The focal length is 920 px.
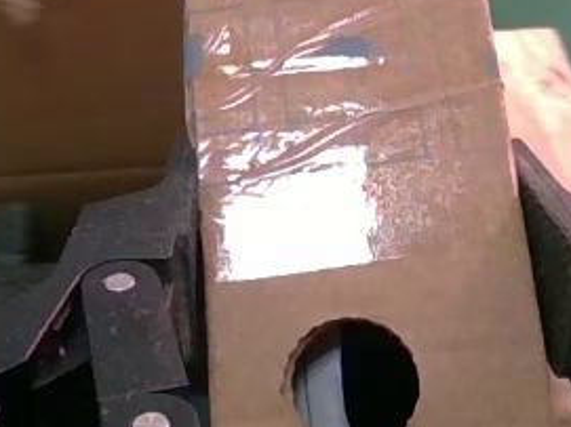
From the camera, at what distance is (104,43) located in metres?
0.41

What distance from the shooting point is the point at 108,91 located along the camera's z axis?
43.5cm

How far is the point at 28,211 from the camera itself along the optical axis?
47.6 cm

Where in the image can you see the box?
(361, 247)

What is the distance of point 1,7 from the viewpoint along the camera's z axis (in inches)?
14.94

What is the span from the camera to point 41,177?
47.6cm

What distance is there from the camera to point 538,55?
149.8 centimetres

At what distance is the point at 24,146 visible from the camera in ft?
1.50
